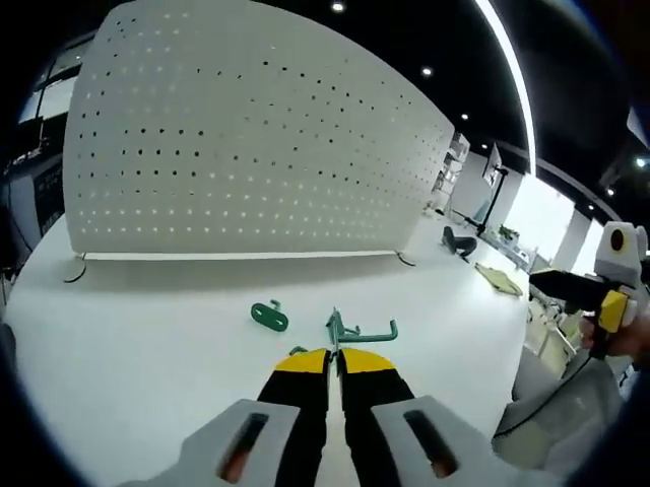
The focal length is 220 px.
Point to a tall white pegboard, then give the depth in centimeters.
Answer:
(244,152), 23.7 centimeters

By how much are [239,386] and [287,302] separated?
134 millimetres

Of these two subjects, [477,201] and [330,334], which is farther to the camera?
[477,201]

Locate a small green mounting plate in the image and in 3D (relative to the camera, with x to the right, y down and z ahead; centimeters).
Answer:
(270, 316), at (-6.5, 7.4, 22.1)

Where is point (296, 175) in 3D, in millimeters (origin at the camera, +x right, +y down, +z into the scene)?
(-48, -105, 293)

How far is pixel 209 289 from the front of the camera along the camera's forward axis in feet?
0.784

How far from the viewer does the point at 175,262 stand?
0.828 feet

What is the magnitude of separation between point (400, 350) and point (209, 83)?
0.408 meters

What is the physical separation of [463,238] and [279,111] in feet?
2.809

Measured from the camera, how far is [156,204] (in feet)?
0.671

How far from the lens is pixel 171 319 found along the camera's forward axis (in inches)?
6.97

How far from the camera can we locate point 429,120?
354mm

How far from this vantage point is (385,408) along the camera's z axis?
2.07 inches

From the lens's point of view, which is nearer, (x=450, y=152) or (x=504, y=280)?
(x=504, y=280)

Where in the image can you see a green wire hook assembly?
(367, 337)

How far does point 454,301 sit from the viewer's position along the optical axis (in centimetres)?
41.5

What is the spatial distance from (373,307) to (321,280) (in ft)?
0.304

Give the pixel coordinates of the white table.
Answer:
(152, 335)

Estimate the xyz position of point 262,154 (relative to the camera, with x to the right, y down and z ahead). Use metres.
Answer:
(-0.087, -0.122, 0.251)

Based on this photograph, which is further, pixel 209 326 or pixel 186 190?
pixel 186 190

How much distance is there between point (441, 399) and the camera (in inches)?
7.31
